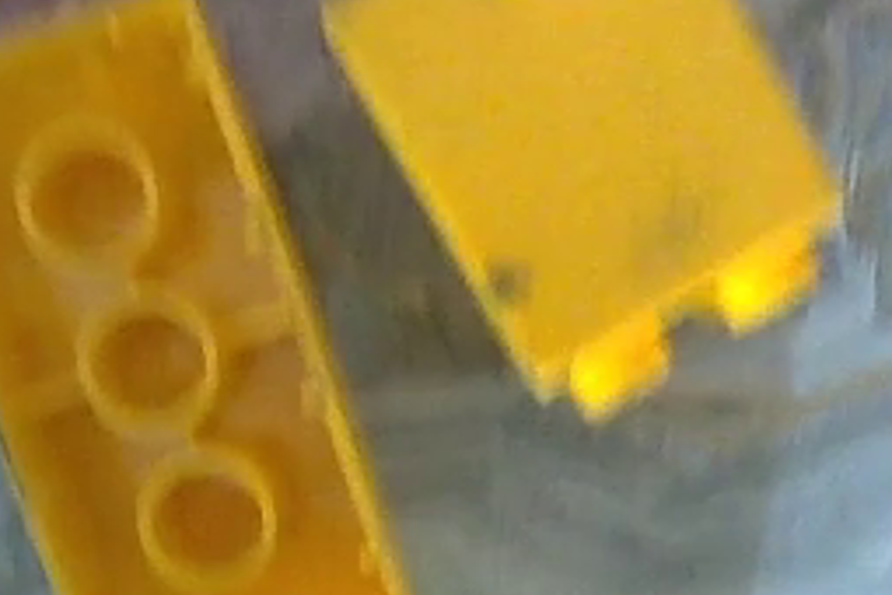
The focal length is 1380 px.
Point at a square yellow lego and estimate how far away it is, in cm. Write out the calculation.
Position in the image: (578, 99)
Endpoints: (434, 222), (758, 36)
Size in the image = √((758 - 434)² + (222 - 36)²) = 374 px
Real size ≈ 3.2 cm
Distance = focal length · real size / size in the image = 1380 · 3.2 / 374 = 11.8 cm
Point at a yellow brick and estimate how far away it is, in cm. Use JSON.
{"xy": [82, 173], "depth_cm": 12.9}
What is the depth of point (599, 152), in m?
0.119
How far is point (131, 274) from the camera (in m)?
0.130
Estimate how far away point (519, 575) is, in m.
0.155
